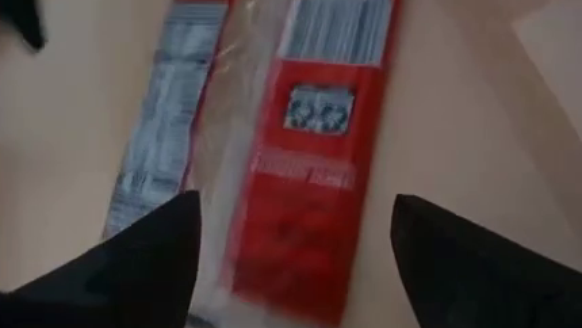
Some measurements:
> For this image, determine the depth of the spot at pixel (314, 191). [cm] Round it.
About 16 centimeters from the camera.
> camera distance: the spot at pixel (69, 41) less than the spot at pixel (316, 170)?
no
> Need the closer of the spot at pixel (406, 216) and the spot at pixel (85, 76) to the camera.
The spot at pixel (406, 216), by the look of it.
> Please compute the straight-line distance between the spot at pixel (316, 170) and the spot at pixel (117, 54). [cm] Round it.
13 centimeters
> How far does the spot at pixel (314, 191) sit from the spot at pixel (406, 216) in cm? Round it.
Straight line: 6 centimeters.
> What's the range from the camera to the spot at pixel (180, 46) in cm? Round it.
About 20 centimeters from the camera.
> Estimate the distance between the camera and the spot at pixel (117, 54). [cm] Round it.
Roughly 22 centimeters.
